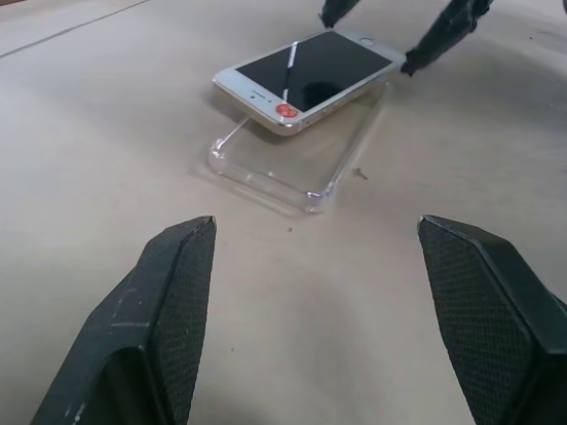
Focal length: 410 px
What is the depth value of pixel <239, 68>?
Roughly 7.9 in.
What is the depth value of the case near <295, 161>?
Roughly 7.1 in.
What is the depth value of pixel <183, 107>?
Roughly 7.6 in.
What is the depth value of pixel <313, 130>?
Roughly 7.8 in.
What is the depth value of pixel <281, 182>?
Roughly 6.7 in.
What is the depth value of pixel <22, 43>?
Roughly 8.3 in.
